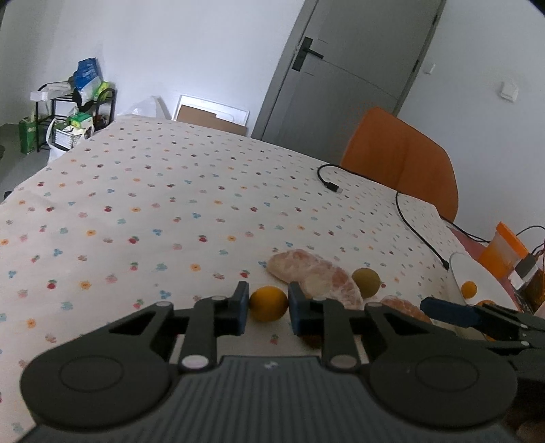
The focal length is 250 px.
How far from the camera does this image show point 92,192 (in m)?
0.19

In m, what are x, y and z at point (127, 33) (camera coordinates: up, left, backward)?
(1.234, 0.909, -1.054)

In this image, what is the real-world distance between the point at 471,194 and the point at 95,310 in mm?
1280

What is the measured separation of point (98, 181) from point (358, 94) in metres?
1.65

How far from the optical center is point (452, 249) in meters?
0.40

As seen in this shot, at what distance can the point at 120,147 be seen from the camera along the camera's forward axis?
0.27 metres

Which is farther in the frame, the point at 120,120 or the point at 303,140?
the point at 303,140

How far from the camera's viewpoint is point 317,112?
1.50 metres

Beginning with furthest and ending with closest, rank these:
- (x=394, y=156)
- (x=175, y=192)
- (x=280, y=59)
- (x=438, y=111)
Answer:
(x=280, y=59) → (x=438, y=111) → (x=394, y=156) → (x=175, y=192)

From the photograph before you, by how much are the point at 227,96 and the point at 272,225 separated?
1452mm

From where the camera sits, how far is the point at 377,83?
4.497 feet

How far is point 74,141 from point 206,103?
0.85m

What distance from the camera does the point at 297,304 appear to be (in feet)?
0.36

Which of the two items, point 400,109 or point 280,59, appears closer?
point 280,59

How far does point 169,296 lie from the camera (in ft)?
0.49

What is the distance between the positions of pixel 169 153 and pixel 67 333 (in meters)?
0.25

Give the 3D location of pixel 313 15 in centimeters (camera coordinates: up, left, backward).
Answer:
(126.1, -25.3, -110.0)

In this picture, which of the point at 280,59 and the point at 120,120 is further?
the point at 280,59

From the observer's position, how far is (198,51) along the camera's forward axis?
122.2 centimetres

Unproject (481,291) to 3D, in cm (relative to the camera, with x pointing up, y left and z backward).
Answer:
(-9.8, -32.3, -28.0)

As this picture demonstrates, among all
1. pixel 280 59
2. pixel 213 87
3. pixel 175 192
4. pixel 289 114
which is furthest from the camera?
pixel 289 114

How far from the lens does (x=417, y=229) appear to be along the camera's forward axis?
1.263 feet

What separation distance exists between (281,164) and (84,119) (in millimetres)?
1392
